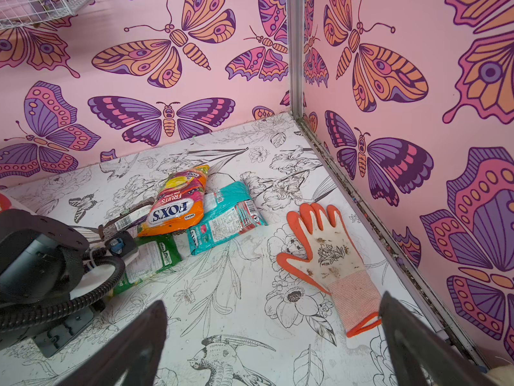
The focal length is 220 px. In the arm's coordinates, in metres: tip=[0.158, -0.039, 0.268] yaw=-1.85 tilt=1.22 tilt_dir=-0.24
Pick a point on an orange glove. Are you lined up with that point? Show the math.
Orange glove: at (333, 268)
Spot straight below the gripper: (297, 375)
Offset right in the picture ≈ 0.070 m
Offset up in the picture ≈ 0.125 m
Picture right, in the arm's axes = (cos(yaw), sin(yaw)) = (cos(-1.85), sin(-1.85)) = (-0.276, -0.961)
Picture up, in the arm's axes = (-sin(yaw), cos(yaw)) = (0.961, -0.276)
Move = offset right · picture right + offset up · picture up = 0.070 · (-0.276, -0.961) + 0.125 · (0.961, -0.276) = (0.101, -0.102) m
Target = tip + move = (0.158, -0.039) + (0.101, -0.102) = (0.259, -0.141) m
Distance to move = √(0.101² + (-0.102)²) = 0.144 m
Lined up (within 0.02 m)? 0.144 ≥ 0.02, so no
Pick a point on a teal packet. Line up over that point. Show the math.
Teal packet: at (232, 216)
Spot straight below the gripper: (297, 375)
Offset right in the picture ≈ -0.106 m
Offset up in the picture ≈ 0.229 m
Picture right, in the arm's axes = (cos(yaw), sin(yaw)) = (cos(-1.85), sin(-1.85)) = (-0.276, -0.961)
Picture up, in the arm's axes = (-sin(yaw), cos(yaw)) = (0.961, -0.276)
Move = offset right · picture right + offset up · picture up = -0.106 · (-0.276, -0.961) + 0.229 · (0.961, -0.276) = (0.249, 0.039) m
Target = tip + move = (0.158, -0.039) + (0.249, 0.039) = (0.407, 0.000) m
Distance to move = √(0.249² + 0.039²) = 0.252 m
Lined up to begin with (within 0.02 m)? 0.252 ≥ 0.02, so no
